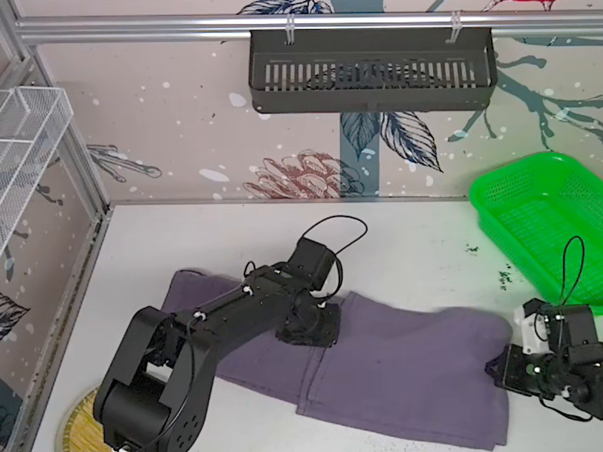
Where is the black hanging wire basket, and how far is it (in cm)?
(291, 71), 97.3 cm
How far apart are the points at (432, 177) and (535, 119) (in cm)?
24.8
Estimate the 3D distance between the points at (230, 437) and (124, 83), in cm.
70.0
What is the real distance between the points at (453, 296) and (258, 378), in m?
0.402
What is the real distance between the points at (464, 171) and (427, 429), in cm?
59.2
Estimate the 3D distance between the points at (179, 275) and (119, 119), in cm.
35.4
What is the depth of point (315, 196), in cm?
129.4
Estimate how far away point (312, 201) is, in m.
1.308
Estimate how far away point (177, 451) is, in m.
0.541
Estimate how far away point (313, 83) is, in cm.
109.7
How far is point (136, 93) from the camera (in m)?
1.104
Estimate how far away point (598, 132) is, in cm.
116.5
